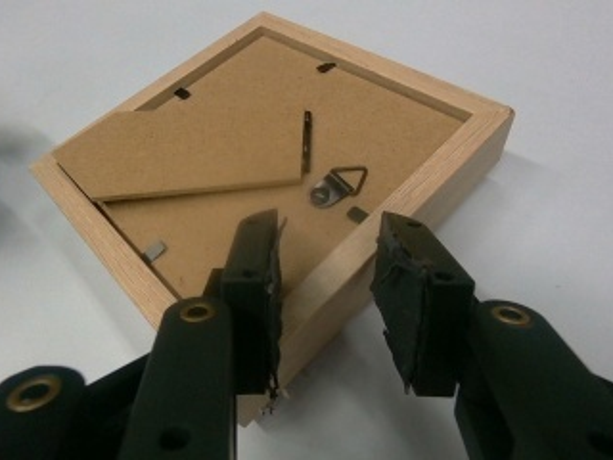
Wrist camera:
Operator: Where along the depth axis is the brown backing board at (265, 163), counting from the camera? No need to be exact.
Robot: approximately 12 cm
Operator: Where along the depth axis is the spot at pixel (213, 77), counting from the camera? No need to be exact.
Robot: approximately 17 cm
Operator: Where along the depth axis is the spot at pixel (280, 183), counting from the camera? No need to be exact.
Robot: approximately 12 cm
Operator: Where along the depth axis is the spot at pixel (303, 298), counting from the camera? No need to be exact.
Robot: approximately 9 cm
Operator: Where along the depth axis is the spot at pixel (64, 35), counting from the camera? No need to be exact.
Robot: approximately 27 cm
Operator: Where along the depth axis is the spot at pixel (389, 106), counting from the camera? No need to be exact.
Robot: approximately 14 cm
